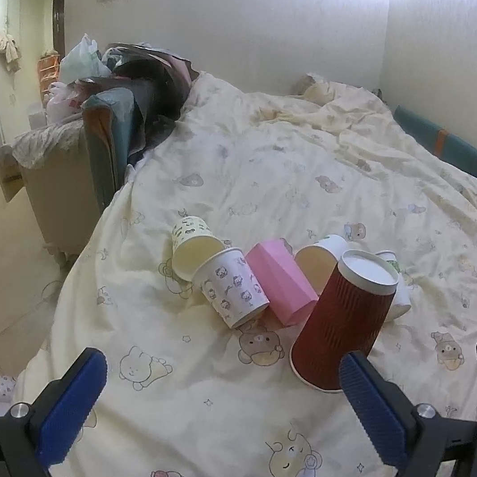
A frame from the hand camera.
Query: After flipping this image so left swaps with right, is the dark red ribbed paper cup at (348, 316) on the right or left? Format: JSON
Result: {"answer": "left"}
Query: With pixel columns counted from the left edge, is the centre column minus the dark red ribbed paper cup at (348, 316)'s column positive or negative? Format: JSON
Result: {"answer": "negative"}
